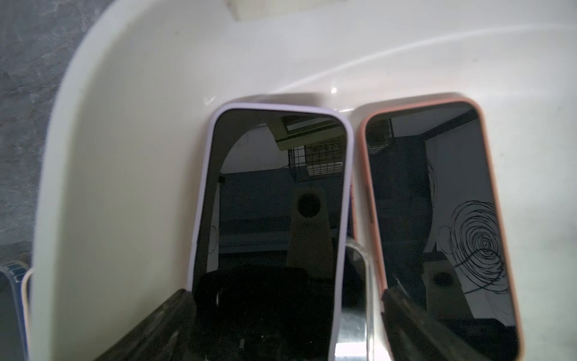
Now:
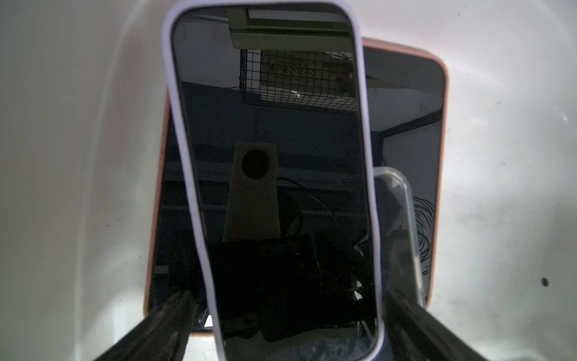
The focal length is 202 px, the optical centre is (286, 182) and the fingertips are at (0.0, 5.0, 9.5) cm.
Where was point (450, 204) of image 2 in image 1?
[526, 231]
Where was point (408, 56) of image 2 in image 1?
[430, 105]
